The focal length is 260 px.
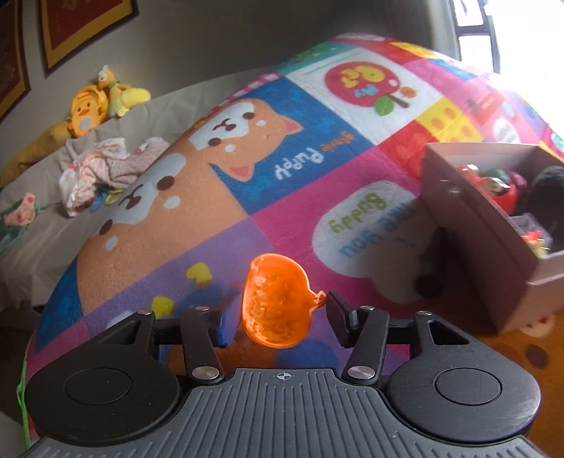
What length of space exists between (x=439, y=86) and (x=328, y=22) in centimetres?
90.8

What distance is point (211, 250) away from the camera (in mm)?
235

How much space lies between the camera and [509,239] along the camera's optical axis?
0.390ft

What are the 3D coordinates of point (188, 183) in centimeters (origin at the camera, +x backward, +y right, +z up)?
(-27.3, -10.4, 5.4)

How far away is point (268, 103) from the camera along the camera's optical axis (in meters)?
0.349

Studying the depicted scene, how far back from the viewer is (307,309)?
0.441ft

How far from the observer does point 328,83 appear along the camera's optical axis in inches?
14.66

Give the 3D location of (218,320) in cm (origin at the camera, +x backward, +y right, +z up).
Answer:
(-9.4, -2.4, -3.3)

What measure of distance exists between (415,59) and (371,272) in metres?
0.464

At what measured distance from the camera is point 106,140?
0.883 meters

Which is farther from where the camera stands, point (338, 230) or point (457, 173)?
point (338, 230)

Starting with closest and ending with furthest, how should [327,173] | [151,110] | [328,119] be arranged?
1. [327,173]
2. [328,119]
3. [151,110]

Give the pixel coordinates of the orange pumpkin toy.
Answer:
(277, 301)

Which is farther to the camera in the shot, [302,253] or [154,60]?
[154,60]

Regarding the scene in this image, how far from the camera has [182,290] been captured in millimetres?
213

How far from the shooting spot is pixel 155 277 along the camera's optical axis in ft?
0.712

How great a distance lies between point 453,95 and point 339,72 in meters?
0.211

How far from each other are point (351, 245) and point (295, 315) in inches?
4.91
